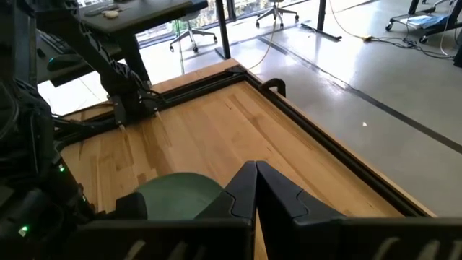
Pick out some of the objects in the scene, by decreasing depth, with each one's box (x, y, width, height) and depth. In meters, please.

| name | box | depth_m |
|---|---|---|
| black desk | [215, 0, 127, 59] | 3.000 |
| black desk | [81, 0, 127, 82] | 1.110 |
| green round plate | [135, 173, 88, 47] | 0.486 |

